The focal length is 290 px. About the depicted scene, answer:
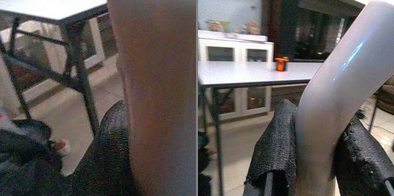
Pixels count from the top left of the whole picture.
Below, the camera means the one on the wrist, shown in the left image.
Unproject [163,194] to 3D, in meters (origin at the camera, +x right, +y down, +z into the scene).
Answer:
(0.014, 0.020, 0.059)

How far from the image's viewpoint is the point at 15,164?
92.3cm

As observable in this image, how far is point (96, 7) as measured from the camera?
0.71 m

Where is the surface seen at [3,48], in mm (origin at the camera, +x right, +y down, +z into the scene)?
(-365, -195, 1181)

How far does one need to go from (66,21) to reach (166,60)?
2.057 ft

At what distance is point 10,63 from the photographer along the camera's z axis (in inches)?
47.58

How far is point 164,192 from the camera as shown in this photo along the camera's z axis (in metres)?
0.06

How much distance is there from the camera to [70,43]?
2.366ft

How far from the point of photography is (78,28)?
2.312 feet

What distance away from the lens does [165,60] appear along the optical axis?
0.202 ft

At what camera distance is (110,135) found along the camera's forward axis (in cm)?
6.8

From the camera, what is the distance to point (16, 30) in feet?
3.62

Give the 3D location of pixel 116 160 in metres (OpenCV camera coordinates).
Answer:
(0.004, 0.014, 0.064)
